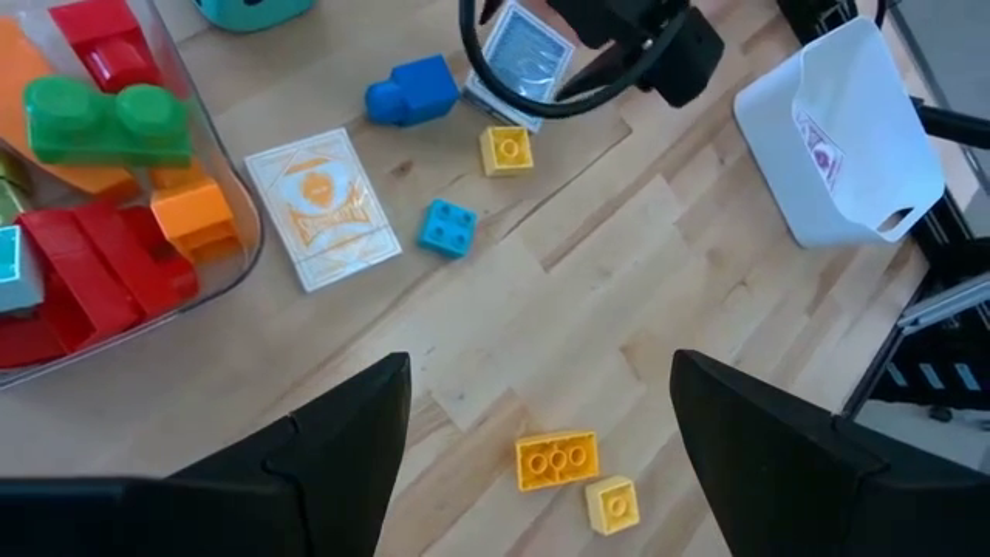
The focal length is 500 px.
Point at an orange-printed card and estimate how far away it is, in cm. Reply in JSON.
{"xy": [322, 209], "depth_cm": 31.5}
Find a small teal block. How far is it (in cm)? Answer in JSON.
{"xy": [450, 228], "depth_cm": 34.7}
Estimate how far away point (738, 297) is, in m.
0.474
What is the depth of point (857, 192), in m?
0.529
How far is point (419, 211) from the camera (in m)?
0.360
